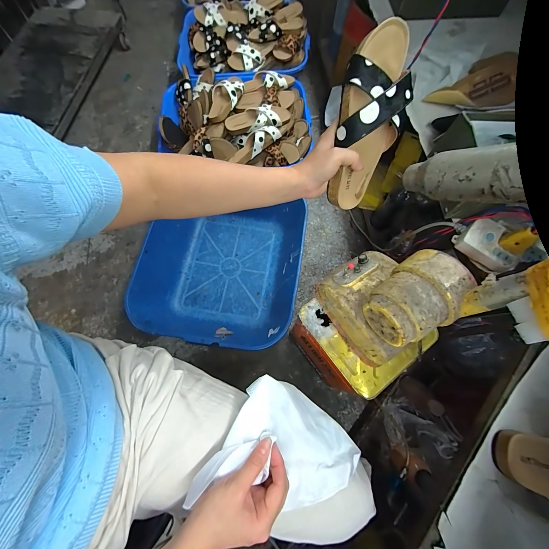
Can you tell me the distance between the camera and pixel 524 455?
0.371 metres

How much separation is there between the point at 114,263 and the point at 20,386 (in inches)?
37.75

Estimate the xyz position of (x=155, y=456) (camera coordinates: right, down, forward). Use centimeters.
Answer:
(-15.6, 23.9, 33.3)

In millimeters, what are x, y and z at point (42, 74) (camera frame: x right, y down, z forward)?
(-1094, -942, 1195)

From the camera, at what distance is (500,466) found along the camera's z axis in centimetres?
37.3

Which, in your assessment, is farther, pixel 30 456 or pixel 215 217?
pixel 215 217

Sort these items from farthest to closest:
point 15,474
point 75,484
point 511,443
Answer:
point 511,443, point 75,484, point 15,474

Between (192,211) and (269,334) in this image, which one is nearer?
(192,211)

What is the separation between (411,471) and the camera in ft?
2.094

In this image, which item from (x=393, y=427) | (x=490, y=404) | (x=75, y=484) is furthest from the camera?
(x=393, y=427)

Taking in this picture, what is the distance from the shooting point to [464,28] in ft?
2.363

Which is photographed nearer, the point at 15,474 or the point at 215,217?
the point at 15,474

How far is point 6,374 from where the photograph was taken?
0.162 metres

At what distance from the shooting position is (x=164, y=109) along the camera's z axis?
43.77 inches

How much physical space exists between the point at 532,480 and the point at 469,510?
0.098 m

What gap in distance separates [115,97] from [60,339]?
5.213 ft

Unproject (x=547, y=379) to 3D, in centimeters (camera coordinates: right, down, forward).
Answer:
(46.6, 17.8, 43.1)

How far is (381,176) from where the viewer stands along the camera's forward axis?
101.5 centimetres

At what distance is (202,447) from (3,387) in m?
0.248

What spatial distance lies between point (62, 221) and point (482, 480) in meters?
0.615

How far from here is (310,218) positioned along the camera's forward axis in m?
1.082

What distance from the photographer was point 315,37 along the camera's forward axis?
4.531 ft

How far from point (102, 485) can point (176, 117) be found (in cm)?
129.8
